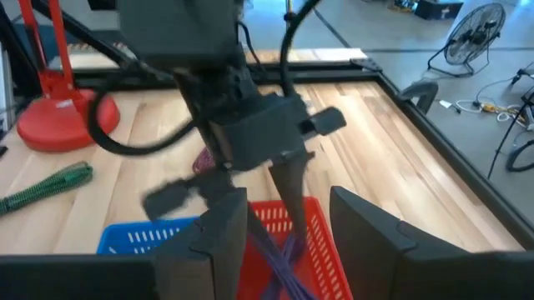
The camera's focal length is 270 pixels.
compared to the blue basket at (128,237), the red basket at (318,269) is more to the right in this shot.
The vertical direction in the image that takes the gripper toward the red basket at (318,269) is down.
